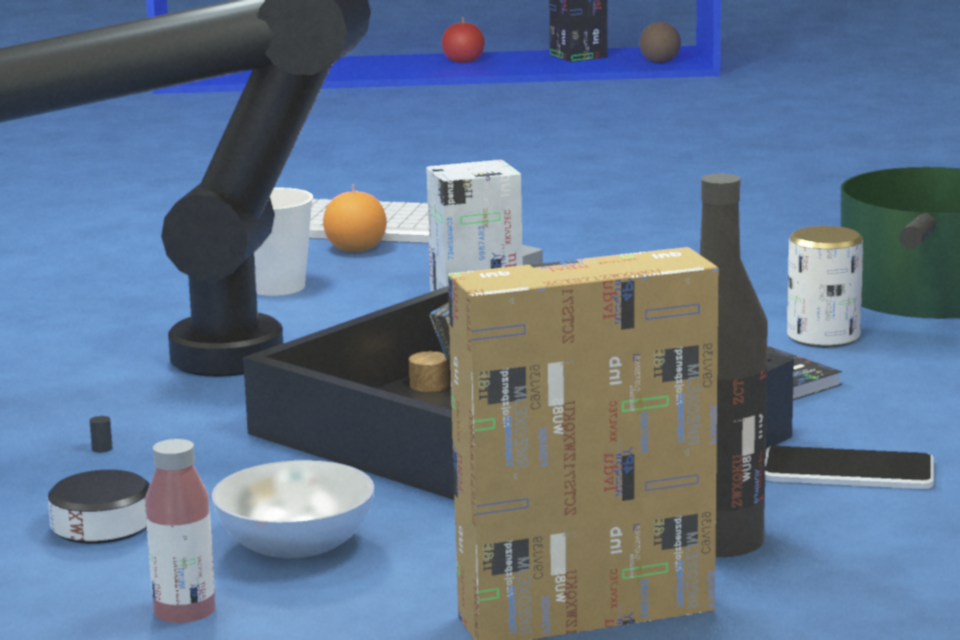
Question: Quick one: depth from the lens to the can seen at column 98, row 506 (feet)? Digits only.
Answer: 6

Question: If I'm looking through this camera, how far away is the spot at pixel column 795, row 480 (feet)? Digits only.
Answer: 6

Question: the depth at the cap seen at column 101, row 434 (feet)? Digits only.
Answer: 7

